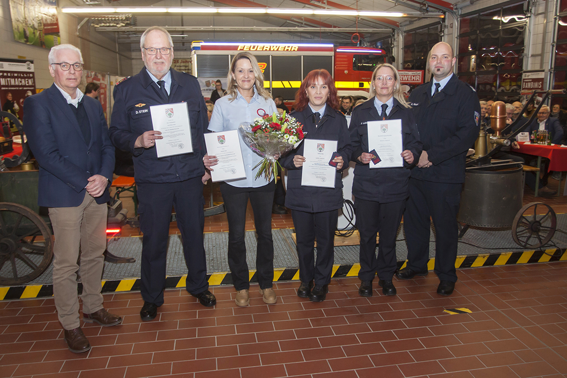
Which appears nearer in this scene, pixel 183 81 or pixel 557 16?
pixel 183 81

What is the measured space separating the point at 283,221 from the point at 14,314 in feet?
11.9

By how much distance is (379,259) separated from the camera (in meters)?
3.58

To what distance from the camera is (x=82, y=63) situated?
2779 mm

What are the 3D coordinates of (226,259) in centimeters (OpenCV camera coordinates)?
(-61, 75, 424)

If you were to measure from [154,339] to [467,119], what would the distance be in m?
3.07

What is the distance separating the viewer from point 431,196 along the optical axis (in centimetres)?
361

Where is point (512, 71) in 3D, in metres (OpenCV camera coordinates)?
(6.98, -3.58, 12.13)

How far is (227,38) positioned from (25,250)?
21.3 metres

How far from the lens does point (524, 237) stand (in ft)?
15.8

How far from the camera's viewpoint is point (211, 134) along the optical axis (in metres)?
3.01

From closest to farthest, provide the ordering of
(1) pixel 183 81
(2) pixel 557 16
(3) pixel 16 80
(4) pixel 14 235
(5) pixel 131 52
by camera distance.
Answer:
(1) pixel 183 81 → (4) pixel 14 235 → (3) pixel 16 80 → (2) pixel 557 16 → (5) pixel 131 52

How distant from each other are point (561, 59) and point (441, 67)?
9.39m

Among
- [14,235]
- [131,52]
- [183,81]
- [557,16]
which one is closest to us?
[183,81]

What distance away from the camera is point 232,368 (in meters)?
2.57

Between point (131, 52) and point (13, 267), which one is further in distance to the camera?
point (131, 52)

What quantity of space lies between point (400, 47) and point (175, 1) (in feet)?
38.1

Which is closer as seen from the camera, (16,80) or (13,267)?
(13,267)

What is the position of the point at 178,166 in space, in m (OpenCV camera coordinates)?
(-0.79, -0.17, 2.99)

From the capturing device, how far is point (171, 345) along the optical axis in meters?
2.83

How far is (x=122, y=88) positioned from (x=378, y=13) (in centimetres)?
1193

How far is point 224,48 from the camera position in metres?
11.9

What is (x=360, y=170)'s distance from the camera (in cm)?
346
